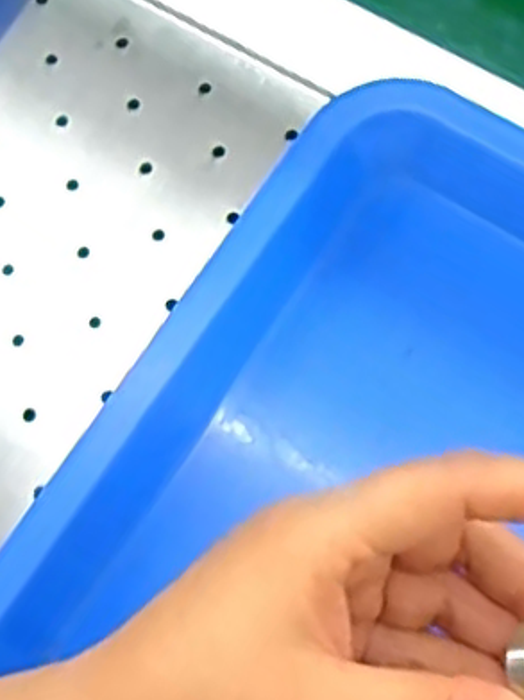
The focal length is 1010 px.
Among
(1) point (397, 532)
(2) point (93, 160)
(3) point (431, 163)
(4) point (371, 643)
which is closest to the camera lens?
(1) point (397, 532)

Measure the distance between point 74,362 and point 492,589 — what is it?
18.1 cm

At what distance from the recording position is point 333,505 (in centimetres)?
22.7

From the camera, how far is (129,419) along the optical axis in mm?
324

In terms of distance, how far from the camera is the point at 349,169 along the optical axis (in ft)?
1.140

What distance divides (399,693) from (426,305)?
16.9 centimetres

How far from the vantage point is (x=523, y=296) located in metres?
0.356

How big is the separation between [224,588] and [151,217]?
0.187 metres

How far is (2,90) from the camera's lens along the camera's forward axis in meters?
0.402

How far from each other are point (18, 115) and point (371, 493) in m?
0.239

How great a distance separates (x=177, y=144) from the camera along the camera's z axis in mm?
384

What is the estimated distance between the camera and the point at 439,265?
14.07 inches

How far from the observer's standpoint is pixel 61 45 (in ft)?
1.321

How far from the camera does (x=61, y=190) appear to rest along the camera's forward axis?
384 mm

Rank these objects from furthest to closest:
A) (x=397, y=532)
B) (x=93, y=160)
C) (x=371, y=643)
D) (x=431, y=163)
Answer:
(x=93, y=160), (x=431, y=163), (x=371, y=643), (x=397, y=532)

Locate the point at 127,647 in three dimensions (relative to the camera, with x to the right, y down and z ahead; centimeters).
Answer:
(-3.0, 6.6, 22.8)

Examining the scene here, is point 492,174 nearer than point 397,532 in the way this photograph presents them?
No

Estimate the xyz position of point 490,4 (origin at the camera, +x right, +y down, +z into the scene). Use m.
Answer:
(0.091, -0.138, 0.397)

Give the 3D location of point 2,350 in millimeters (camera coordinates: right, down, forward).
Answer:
(-92, 0, 369)

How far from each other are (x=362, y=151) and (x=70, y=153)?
0.377ft

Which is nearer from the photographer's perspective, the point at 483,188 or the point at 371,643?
the point at 371,643

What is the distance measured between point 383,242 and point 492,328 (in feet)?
0.164

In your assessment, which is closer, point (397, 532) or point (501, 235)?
point (397, 532)
